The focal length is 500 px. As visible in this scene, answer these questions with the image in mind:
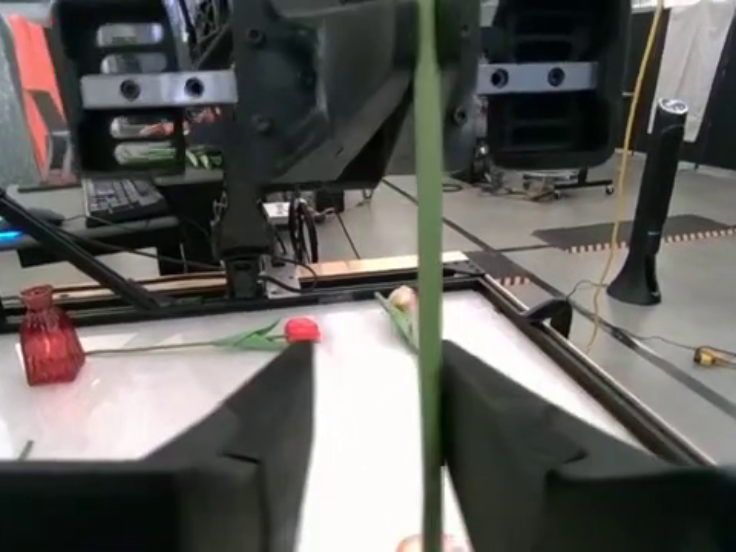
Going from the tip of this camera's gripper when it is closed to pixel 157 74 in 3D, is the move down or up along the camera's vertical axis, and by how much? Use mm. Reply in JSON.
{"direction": "up", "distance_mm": 83}

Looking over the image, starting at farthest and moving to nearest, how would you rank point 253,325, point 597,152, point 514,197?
point 514,197, point 253,325, point 597,152

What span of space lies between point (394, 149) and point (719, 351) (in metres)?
2.750

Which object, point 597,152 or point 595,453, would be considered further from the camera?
point 597,152

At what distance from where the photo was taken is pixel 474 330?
0.685m

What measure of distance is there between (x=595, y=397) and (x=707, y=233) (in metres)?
4.193

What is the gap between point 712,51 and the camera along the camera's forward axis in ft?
17.049

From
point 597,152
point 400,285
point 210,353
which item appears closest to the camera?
point 597,152

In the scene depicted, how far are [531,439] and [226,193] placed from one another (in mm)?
637

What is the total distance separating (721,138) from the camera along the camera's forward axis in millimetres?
5480

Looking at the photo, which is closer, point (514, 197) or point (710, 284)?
point (710, 284)

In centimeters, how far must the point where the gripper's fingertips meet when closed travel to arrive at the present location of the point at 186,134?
11.1

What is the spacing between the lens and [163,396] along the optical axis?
53.2 centimetres

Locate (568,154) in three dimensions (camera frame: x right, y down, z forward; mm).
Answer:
(71, -43, 182)

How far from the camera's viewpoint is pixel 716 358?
7.545 ft

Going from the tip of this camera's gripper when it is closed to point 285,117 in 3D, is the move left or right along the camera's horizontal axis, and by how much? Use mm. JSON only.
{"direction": "left", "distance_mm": 26}

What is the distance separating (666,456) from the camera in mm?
457

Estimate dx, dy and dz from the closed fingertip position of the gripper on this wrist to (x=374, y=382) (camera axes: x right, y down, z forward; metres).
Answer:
(0.006, 0.102, 0.456)

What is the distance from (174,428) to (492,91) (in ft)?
1.473

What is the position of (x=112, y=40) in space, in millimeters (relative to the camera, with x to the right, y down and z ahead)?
(-82, -76, 152)

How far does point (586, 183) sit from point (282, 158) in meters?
5.727

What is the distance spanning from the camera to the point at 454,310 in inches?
29.10

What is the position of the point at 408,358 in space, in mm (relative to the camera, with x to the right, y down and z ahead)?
(49, 101, 616)

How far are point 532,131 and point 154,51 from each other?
13.5cm

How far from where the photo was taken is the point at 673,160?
262.2cm

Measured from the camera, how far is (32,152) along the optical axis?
3924mm
